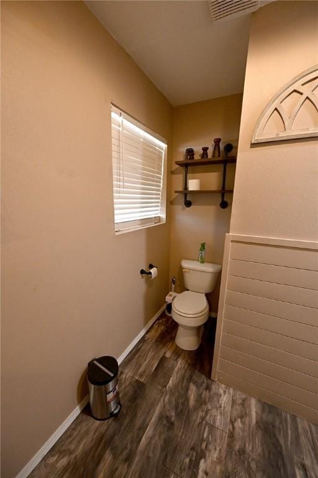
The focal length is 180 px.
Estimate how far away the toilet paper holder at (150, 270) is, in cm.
172.9
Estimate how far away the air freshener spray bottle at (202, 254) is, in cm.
202.0
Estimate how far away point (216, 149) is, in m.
1.816
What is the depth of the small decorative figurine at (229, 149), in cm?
179.5
